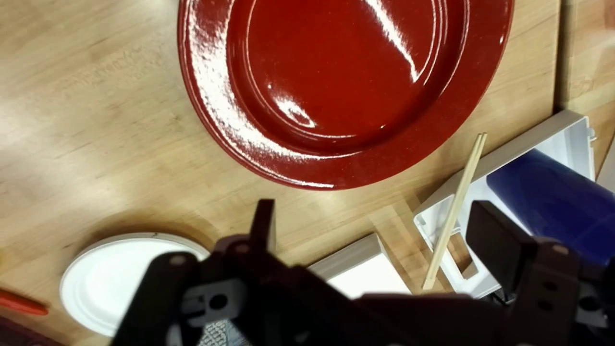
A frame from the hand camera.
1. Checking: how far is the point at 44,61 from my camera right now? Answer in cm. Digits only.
25.0
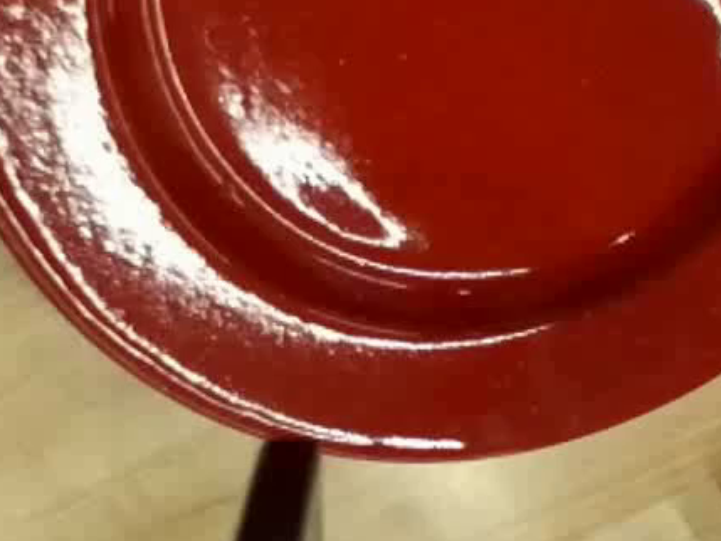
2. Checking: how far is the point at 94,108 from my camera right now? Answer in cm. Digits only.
28.1
